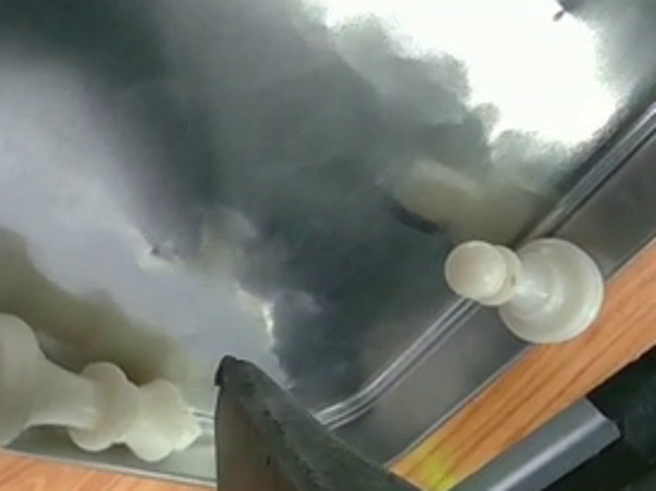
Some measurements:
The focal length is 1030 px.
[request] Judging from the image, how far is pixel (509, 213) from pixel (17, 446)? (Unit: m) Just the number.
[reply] 0.083
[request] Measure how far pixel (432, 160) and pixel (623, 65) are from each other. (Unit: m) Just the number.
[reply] 0.027
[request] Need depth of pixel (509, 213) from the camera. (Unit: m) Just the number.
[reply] 0.166
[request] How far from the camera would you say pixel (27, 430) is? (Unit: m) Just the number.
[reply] 0.152
